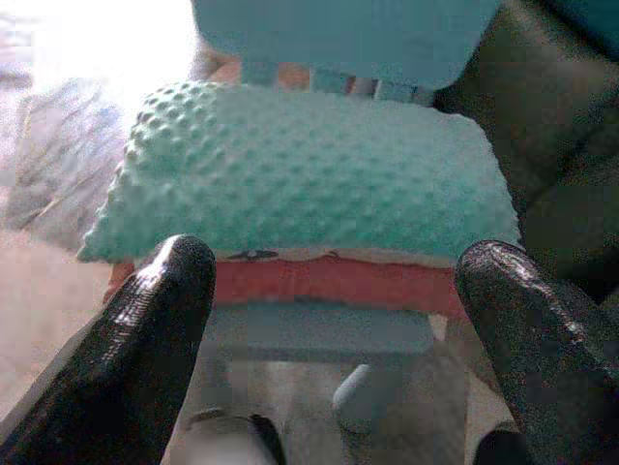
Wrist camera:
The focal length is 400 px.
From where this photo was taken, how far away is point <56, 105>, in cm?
~110.0 centimeters
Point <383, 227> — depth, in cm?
~36.3 centimeters
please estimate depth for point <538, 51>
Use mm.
~926 millimeters
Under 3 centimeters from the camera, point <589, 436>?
No
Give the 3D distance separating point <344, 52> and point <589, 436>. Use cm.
~50.0 centimeters
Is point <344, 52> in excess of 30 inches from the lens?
No
